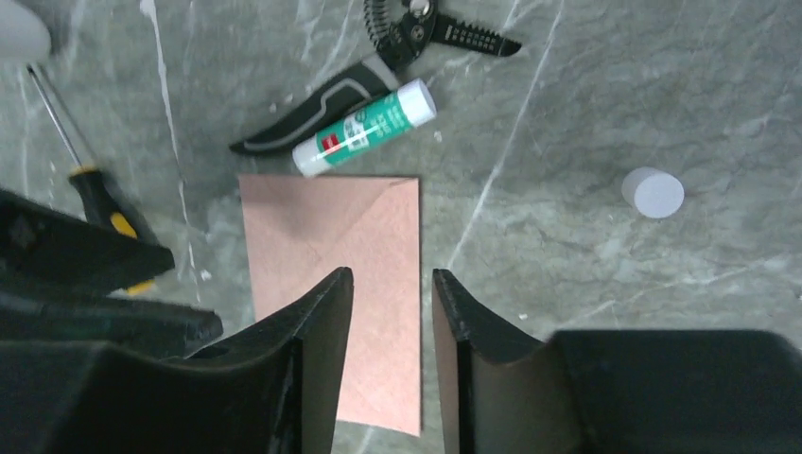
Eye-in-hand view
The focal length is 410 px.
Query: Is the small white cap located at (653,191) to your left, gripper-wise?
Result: no
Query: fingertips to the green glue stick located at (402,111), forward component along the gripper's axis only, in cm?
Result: 8.3 cm
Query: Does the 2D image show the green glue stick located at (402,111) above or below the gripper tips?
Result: above
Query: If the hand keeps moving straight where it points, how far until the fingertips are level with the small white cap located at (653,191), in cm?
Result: 4.3 cm
